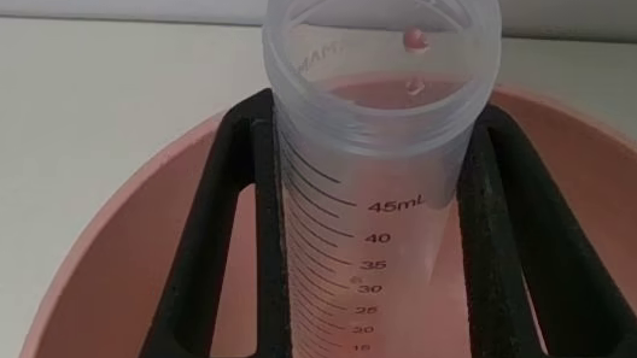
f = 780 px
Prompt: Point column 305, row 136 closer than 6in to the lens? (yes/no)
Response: Yes.

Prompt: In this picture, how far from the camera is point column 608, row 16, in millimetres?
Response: About 256mm from the camera.

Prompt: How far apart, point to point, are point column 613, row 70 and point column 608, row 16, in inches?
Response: It's about 0.7in.

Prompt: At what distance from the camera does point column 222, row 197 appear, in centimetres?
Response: 10.7cm from the camera.

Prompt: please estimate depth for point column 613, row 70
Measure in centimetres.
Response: Around 26.2cm.

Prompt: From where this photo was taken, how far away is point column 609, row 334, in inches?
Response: Approximately 3.3in.

